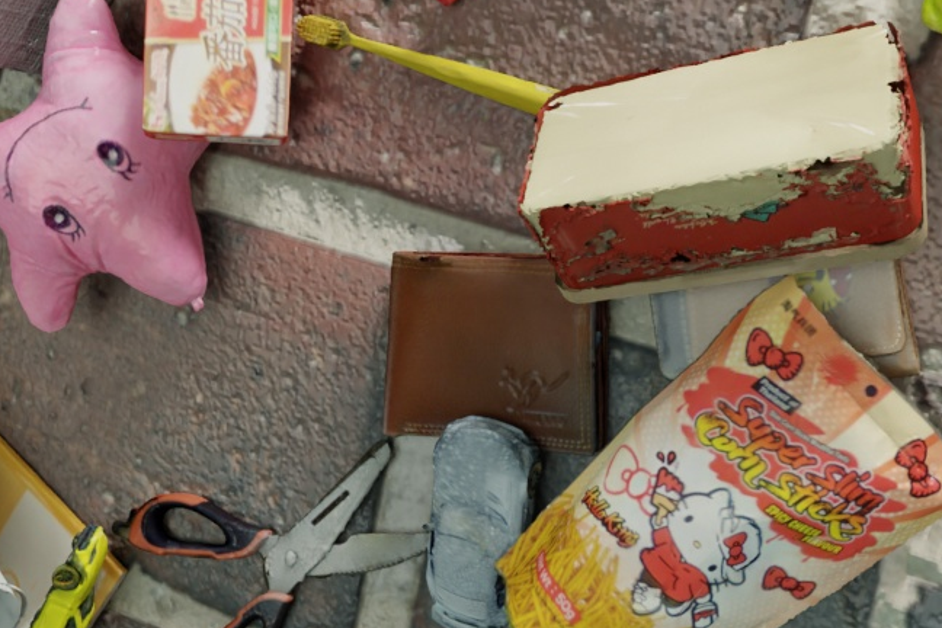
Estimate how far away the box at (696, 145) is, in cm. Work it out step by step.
Edges: (520, 217), (922, 129)
True span across the line of sight ≈ 18.0 cm
Span in pixels = √((922 - 520)² + (217 - 129)²) = 412 px
Focal length ≈ 1330 px
Distance from the camera = focal length × true span / span in pixels = 1330 × 18.0 / 412 = 58.1 cm
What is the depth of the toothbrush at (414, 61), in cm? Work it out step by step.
Edges: (296, 24), (548, 102)
True span across the line of sight ≈ 13.4 cm
Span in pixels = √((548 - 296)² + (102 - 24)²) = 264 px
Distance from the camera = focal length × true span / span in pixels = 1330 × 13.4 / 264 = 67.5 cm
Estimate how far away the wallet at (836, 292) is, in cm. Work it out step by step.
Edges: (656, 353), (909, 317)
True span across the line of sight ≈ 11.9 cm
Span in pixels = √((909 - 656)² + (353 - 317)²) = 256 px
Distance from the camera = focal length × true span / span in pixels = 1330 × 11.9 / 256 = 61.8 cm
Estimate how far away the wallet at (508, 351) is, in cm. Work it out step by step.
Edges: (387, 351), (605, 351)
True span across the line of sight ≈ 11.2 cm
Span in pixels = 605 - 387 = 218 px
Distance from the camera = focal length × true span / span in pixels = 1330 × 11.2 / 218 = 68.3 cm
